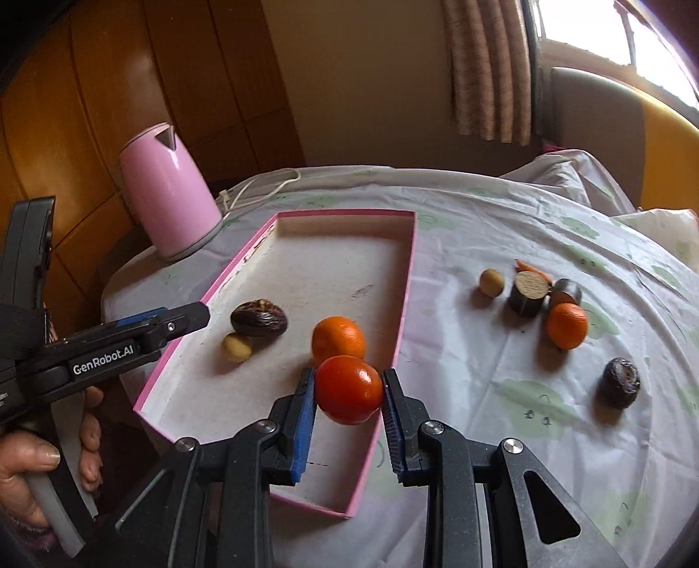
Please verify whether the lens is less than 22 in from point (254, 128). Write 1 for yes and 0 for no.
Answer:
0
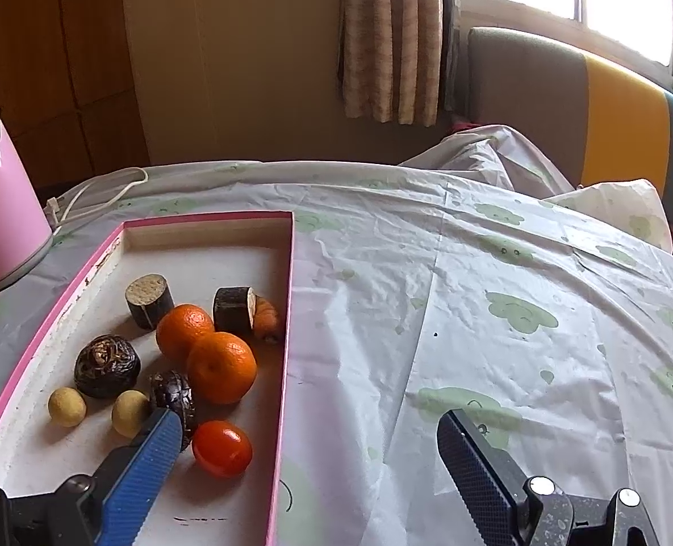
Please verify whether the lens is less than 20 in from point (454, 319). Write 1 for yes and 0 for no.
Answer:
1
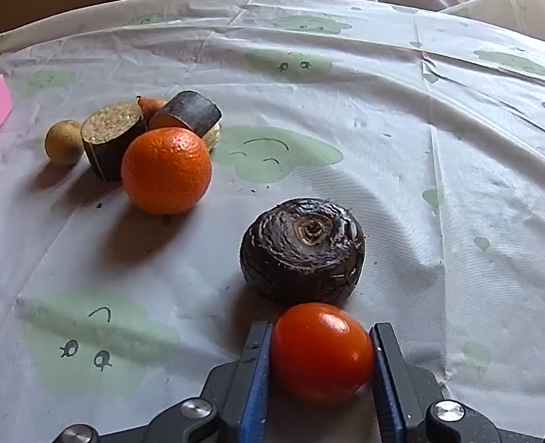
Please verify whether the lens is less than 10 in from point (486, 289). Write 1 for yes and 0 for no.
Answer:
1
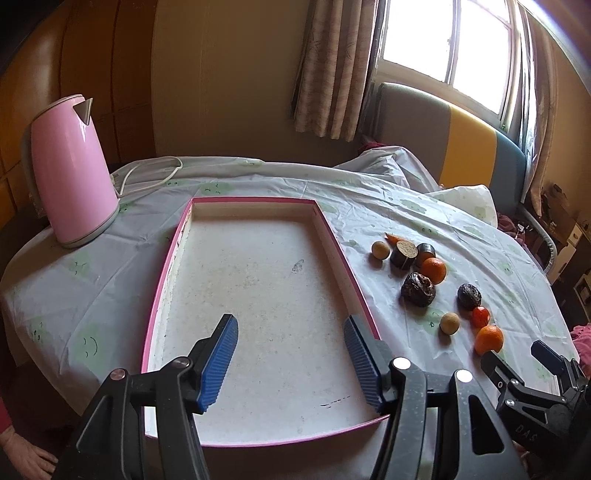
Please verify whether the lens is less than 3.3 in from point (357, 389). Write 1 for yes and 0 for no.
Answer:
0
